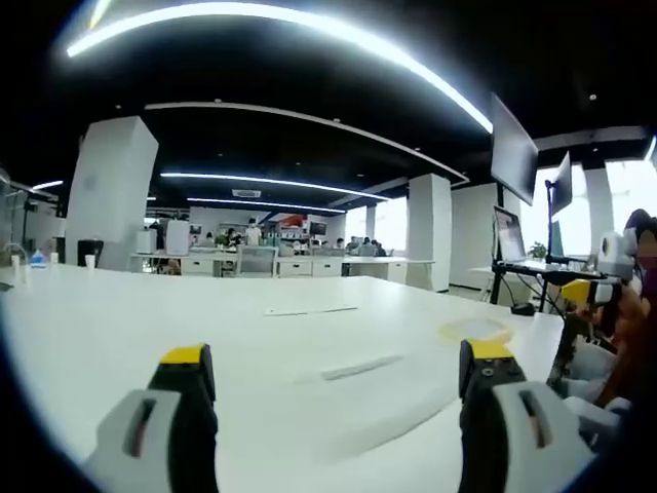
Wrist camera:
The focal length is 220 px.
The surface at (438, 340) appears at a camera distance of 398 mm.
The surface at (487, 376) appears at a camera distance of 54 mm.
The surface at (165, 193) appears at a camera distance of 4511 mm.
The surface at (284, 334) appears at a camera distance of 437 mm.
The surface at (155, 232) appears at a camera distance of 2041 mm.
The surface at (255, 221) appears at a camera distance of 5454 mm.
